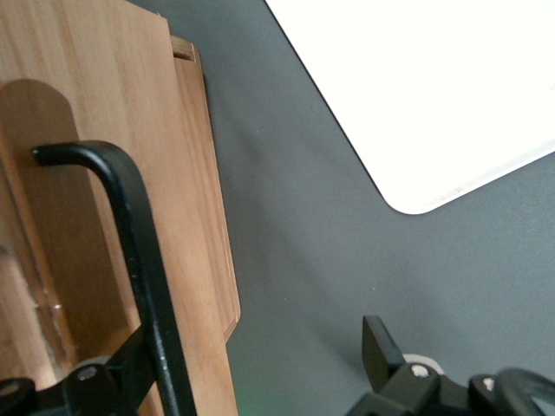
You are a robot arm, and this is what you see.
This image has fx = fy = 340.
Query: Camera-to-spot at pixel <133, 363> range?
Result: 11.3 cm.
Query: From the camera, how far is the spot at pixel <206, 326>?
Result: Close to 22.1 cm.
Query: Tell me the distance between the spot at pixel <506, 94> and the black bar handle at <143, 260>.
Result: The distance is about 34.2 cm.
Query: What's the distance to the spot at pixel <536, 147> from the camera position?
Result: Roughly 31.3 cm.
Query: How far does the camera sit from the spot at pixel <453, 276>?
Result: Around 37.4 cm.
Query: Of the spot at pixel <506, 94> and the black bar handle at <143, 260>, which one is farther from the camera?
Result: The spot at pixel <506, 94>.
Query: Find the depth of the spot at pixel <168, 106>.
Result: Looks like 21.0 cm.
